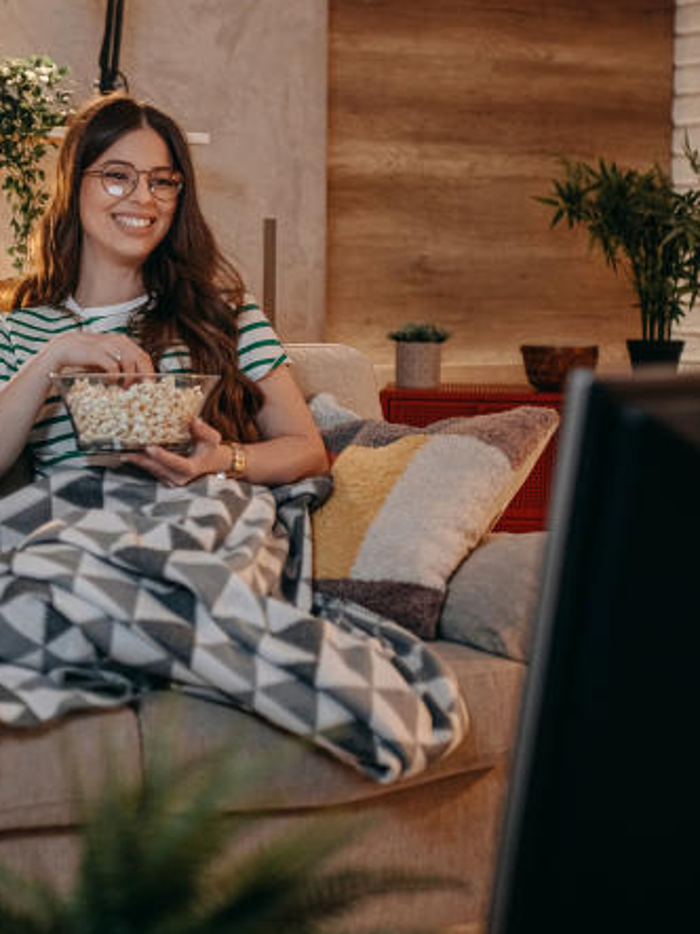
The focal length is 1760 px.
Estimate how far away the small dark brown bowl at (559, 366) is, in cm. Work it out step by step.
Edges: (521, 356), (599, 357)
Real size ≈ 17.5 cm
Size in the image = √((599 - 521)² + (357 - 356)²) = 78 px
Depth = focal length × real size / size in the image = 1760 × 17.5 / 78 = 394.9 cm
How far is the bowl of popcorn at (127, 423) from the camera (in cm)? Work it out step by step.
Edges: (59, 384), (213, 386)
Real size ≈ 20.0 cm
Size in the image = √((213 - 59)² + (386 - 384)²) = 154 px
Depth = focal length × real size / size in the image = 1760 × 20.0 / 154 = 228.6 cm
